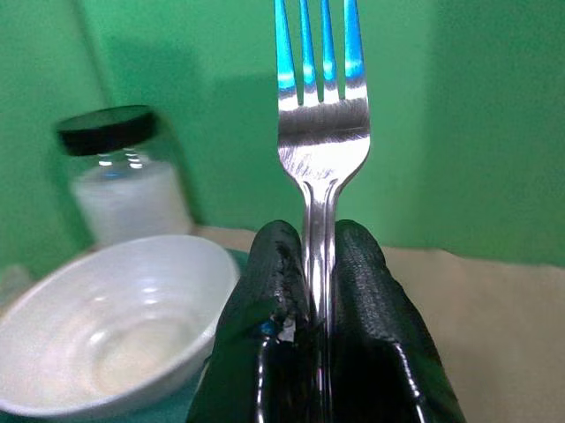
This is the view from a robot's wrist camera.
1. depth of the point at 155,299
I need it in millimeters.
293
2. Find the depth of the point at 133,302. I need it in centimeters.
28.4
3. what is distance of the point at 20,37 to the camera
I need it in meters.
0.332
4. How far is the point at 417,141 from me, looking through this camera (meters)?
0.311
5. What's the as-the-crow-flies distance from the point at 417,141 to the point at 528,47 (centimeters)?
9.9
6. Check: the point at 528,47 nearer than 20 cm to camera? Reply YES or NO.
NO
